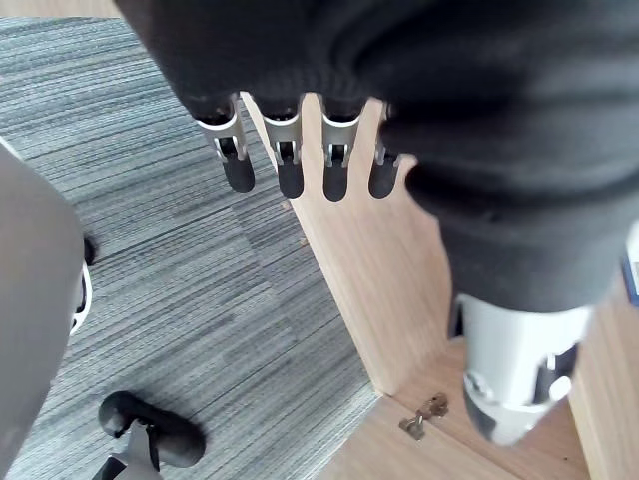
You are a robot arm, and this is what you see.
### Where along the depth axis is the spot at x=95, y=210, counting from the camera, in inches?
The depth of the spot at x=95, y=210 is 19.6 inches.

### Give me the depth of the cabinet @ x=369, y=271. In inches, please.
From the viewpoint of this photo, the cabinet @ x=369, y=271 is 25.7 inches away.

### I need to know if the spot at x=496, y=452 is closer than 30 inches to the camera.
Yes.

